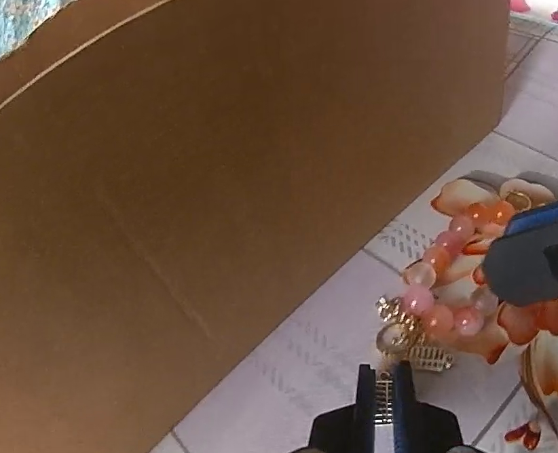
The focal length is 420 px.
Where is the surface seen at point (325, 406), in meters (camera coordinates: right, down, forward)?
(0.013, 0.056, 0.122)

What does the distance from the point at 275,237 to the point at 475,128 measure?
0.378ft

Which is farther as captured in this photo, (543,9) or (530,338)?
(543,9)

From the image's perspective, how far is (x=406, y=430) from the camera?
8.0 cm

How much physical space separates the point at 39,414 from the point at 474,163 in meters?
0.194

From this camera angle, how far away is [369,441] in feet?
0.260

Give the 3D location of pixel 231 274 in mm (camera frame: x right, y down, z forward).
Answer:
(-14, 13, 118)

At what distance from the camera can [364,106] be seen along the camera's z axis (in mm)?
119

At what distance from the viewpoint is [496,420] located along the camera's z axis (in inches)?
3.97

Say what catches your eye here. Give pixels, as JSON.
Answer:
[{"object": "gold chain-like trinket", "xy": [411, 345]}]

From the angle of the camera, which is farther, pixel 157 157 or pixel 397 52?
pixel 397 52

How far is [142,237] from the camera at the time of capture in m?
0.092

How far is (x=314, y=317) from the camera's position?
0.146 meters

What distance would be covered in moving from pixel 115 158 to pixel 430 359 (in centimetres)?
10.7

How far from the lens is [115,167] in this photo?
7.9 centimetres

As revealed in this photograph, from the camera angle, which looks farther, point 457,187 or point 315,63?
point 457,187

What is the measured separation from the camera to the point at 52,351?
8.6 centimetres

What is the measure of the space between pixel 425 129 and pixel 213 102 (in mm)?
92
